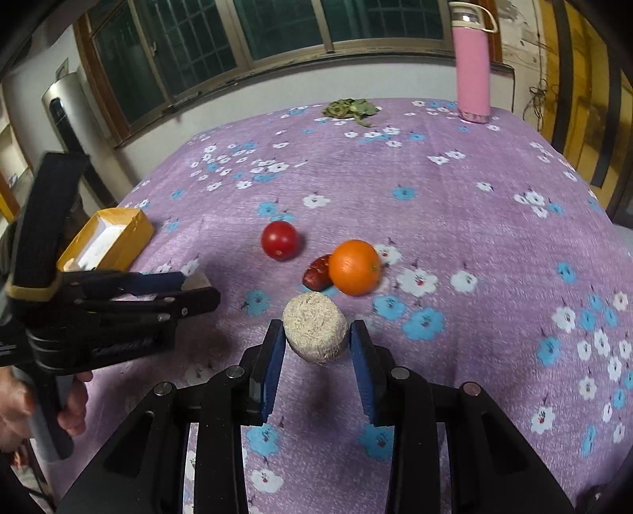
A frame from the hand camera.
Between pixel column 237, row 267 and pixel column 204, row 134, the one that comes first in depth is pixel column 237, row 267.
From where the picture was taken, pixel column 216, row 225 is about 25.0 centimeters away.
distance from pixel column 180, row 96 to pixel column 216, row 225 is roughly 163.4 centimeters
In camera coordinates, pixel column 180, row 96 has a depth of 116.4 centimeters.
Looking through the camera, pixel column 350, row 88 is about 93.5 centimeters away.
